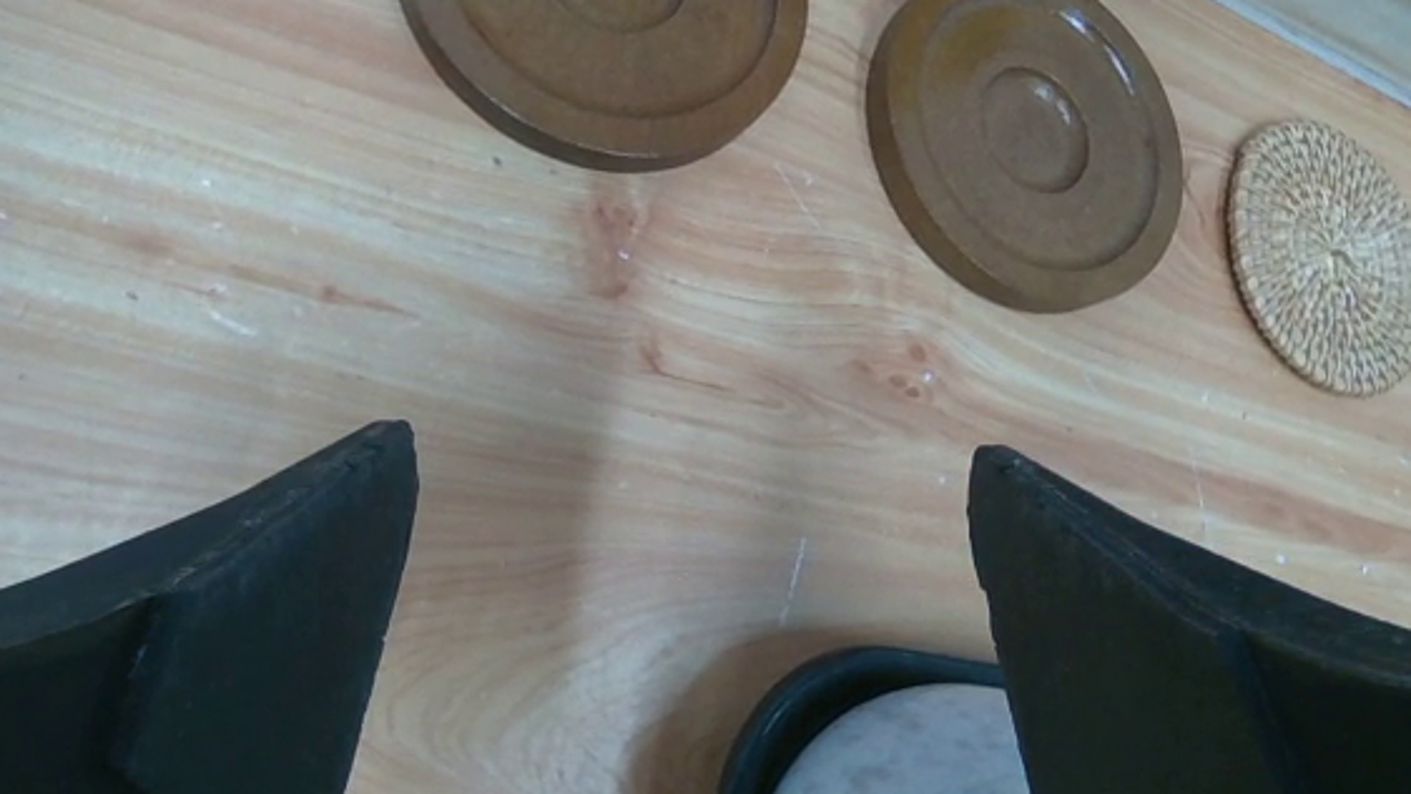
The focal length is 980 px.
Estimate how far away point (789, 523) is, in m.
0.248
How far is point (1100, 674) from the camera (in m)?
0.100
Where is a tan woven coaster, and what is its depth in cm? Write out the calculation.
Position in the image: (1321, 227)
Edge pixels: (1307, 125), (1346, 393)
Span in pixels = √((1346 − 1307)² + (393 − 125)²) = 271 px
True span ≈ 9.7 cm
Distance = focal length × true span ÷ span in pixels = 980 × 9.7 ÷ 271 = 35.1 cm
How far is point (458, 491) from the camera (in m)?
0.219
